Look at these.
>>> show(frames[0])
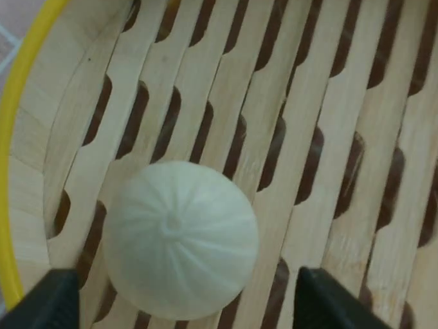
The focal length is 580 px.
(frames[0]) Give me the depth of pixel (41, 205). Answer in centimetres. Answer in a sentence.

I'd estimate 21.3 cm.

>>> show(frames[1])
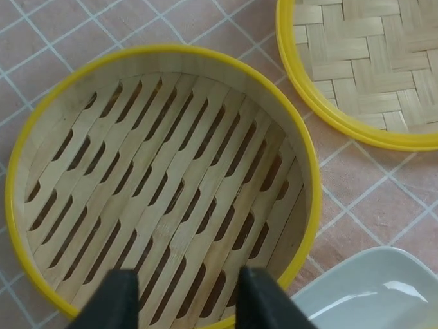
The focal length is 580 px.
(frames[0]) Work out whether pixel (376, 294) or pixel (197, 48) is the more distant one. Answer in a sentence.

Pixel (197, 48) is further away.

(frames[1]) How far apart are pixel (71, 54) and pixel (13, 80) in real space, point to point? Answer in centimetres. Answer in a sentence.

My estimate is 5.6 cm.

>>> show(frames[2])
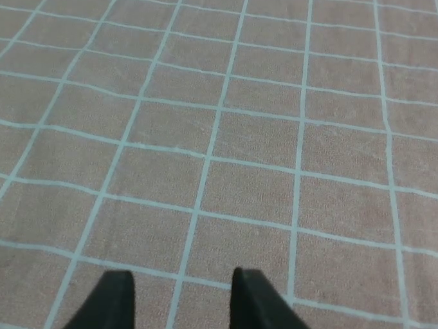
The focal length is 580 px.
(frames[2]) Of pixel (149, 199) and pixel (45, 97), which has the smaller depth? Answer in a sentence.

Pixel (149, 199) sits closer.

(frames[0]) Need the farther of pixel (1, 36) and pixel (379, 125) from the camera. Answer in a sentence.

Pixel (1, 36) is further.

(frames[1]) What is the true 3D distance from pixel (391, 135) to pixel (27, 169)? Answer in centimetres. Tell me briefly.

Estimated: 28.6 cm.

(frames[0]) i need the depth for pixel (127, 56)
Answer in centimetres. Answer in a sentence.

Pixel (127, 56) sits about 23.1 cm away.

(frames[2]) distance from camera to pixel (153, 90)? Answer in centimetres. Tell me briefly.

33.4 cm from the camera.

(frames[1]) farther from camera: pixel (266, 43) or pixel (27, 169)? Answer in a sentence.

I'd go with pixel (266, 43).

